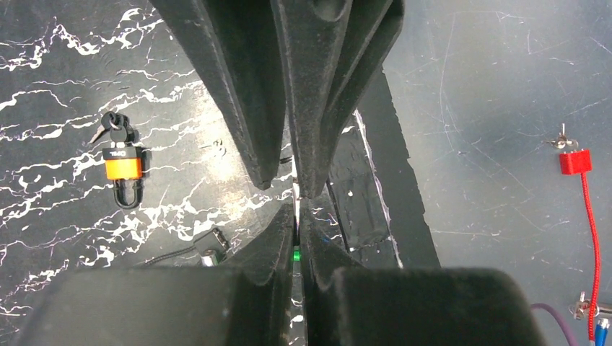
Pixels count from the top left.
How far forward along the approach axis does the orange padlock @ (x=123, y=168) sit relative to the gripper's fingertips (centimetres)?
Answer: 18.4 cm
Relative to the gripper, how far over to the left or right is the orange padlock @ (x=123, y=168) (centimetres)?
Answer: 22.9 cm to the left
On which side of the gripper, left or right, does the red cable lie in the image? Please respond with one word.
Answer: Right
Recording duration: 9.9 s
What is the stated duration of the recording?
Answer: The stated duration of the recording is 9.9 seconds.
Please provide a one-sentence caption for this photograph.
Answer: A black robotic gripper points down at a dark, white-veined surface with small items scattered around it.
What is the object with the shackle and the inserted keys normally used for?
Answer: It is normally used to lock something securely so that it cannot be opened without a key.
